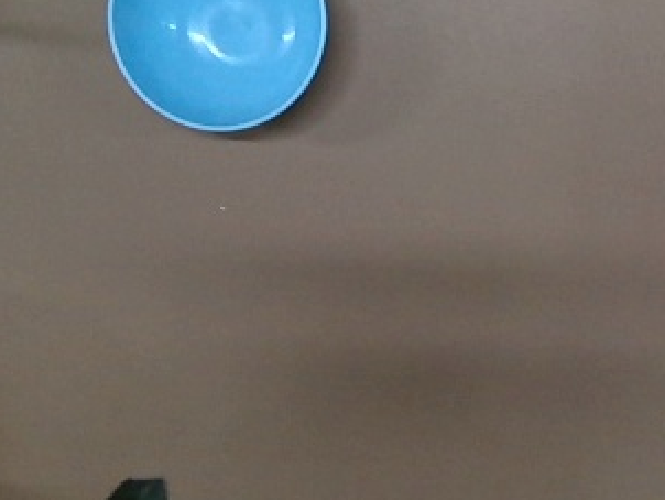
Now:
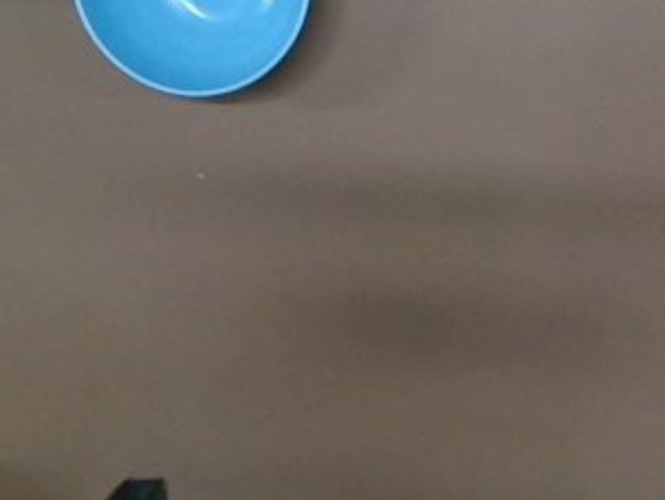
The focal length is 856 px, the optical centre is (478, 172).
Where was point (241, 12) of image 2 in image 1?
[261, 54]
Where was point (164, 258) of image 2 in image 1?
[187, 286]
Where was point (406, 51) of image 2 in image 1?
[413, 89]
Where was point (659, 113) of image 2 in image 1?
[649, 142]
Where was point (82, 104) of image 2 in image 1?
[113, 143]
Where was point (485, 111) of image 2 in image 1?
[487, 143]
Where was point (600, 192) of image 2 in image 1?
[596, 217]
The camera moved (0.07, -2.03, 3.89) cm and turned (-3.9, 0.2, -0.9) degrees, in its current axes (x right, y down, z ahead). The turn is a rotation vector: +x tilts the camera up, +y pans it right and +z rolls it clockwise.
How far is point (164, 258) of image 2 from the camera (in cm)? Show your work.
In image 1: (187, 286)
Lens distortion: small
Without the rotation = (187, 286) rotated by (3.9, -0.2, 0.9) degrees = (184, 223)
Disparity in y = 223 − 258 = -35 px
Pixels from centre = 223 − 172 = 51 px
Depth = (focal length × move down − pixels from centre × move ahead) ÷ disparity = (856 × (-2.03) − 51 × 3.89) ÷ (-35) = (-1737.68 − 198.39) ÷ (-35) = -1936.07 ÷ (-35) = 55.3 cm
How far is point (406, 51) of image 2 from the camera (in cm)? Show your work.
In image 1: (413, 89)
Lens distortion: small
Without the rotation = (413, 89) rotated by (3.9, -0.2, 0.9) degrees = (411, 29)
Disparity in y = 29 − 51 = -22 px
Pixels from centre = 29 − 172 = -143 px
Depth = (focal length × move down − pixels from centre × move ahead) ÷ disparity = (856 × (-2.03) − (-143) × 3.89) ÷ (-22) = (-1737.68 − (-556.27)) ÷ (-22) = -1181.41 ÷ (-22) = 53.7 cm
